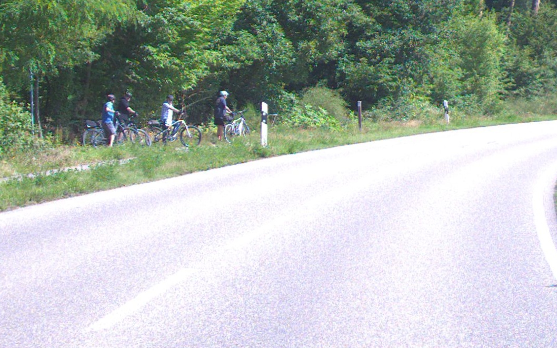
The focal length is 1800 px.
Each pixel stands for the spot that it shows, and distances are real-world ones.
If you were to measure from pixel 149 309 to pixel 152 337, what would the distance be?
4.06 ft

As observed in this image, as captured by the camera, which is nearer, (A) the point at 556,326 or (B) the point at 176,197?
(A) the point at 556,326

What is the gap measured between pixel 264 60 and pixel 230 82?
183cm

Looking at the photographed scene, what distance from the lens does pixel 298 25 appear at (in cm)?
6671

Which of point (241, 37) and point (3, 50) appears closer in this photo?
point (3, 50)

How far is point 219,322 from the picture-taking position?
11637mm

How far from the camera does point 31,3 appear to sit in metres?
40.1

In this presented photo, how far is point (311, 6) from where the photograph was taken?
68.4 meters

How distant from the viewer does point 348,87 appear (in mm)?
75910

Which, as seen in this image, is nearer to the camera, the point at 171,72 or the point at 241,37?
the point at 171,72

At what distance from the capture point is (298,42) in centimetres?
6626

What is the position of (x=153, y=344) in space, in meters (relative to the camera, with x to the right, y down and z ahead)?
(-0.73, 0.98, 10.56)

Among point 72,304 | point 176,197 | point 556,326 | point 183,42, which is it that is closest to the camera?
point 556,326

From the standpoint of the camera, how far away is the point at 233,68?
65.4 metres

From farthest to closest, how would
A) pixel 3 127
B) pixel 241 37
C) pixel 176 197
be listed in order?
pixel 241 37
pixel 3 127
pixel 176 197

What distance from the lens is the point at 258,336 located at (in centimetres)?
1107

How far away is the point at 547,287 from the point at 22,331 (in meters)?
4.58

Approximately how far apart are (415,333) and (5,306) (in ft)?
9.51

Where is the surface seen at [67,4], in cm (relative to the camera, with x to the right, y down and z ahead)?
(-466, -372, 4001)

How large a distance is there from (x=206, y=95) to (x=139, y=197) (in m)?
43.2

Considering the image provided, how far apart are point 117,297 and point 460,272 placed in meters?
3.33

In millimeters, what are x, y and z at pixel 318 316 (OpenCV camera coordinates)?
(267, 945, 12053)

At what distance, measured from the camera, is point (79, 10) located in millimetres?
40125
